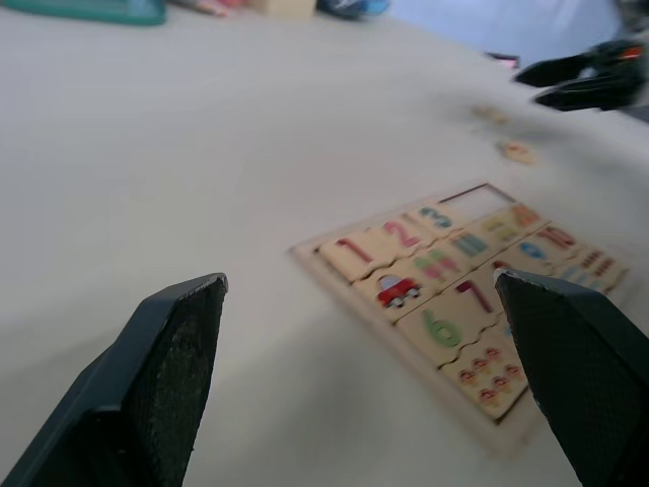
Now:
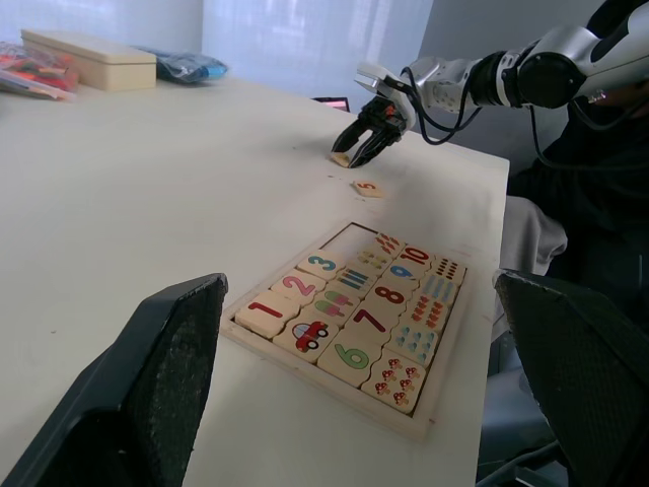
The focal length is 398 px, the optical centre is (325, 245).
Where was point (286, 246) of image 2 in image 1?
[401, 191]
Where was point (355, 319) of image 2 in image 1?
[458, 288]
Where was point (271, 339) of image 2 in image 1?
[352, 283]
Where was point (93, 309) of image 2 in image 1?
[184, 205]
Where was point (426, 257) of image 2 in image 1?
[572, 242]
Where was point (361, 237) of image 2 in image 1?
[493, 202]
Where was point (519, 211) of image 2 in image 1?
out of view
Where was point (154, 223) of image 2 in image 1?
[269, 139]
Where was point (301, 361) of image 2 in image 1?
[378, 317]
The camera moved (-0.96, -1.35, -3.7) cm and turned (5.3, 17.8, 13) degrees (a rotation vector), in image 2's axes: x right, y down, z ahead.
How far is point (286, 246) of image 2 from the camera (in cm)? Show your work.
Match in image 1: (401, 191)
Lens distortion: small
Corrected for the turn = (401, 191) rotated by (-5.3, -17.8, -13) degrees = (267, 227)
Parallax in x = 267 - 286 = -19 px
Pixels from centre = 267 - 325 = -58 px
Depth = (focal length * move right - pixels from centre * move ahead) / parallax = (398 * (-0.96) - (-58) * (-3.7)) / (-19) = (-382.08 - 214.6) / (-19) = -596.68 / (-19) = 31.4 cm
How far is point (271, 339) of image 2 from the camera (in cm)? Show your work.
Match in image 1: (352, 283)
Lens distortion: small
Corrected for the turn = (352, 283) rotated by (-5.3, -17.8, -13) degrees = (240, 329)
Parallax in x = 240 - 271 = -31 px
Pixels from centre = 240 - 325 = -85 px
Depth = (focal length * move right - pixels from centre * move ahead) / parallax = (398 * (-0.96) - (-85) * (-3.7)) / (-31) = (-382.08 - 314.5) / (-31) = -696.58 / (-31) = 22.5 cm
